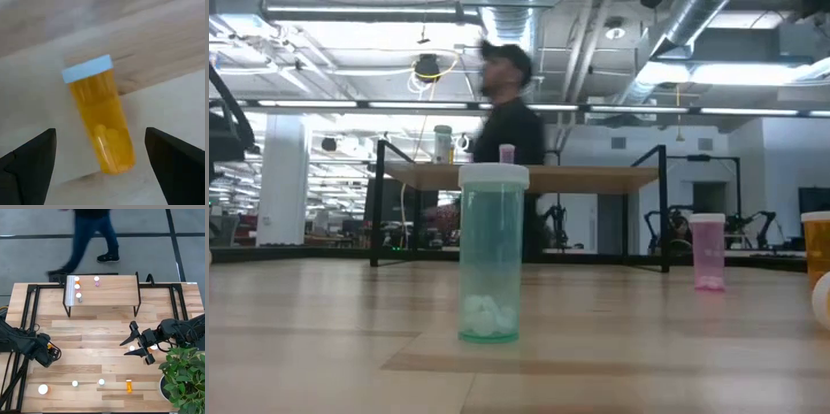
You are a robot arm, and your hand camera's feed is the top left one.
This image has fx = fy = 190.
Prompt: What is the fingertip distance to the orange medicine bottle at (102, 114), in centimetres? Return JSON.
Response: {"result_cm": 1.4}

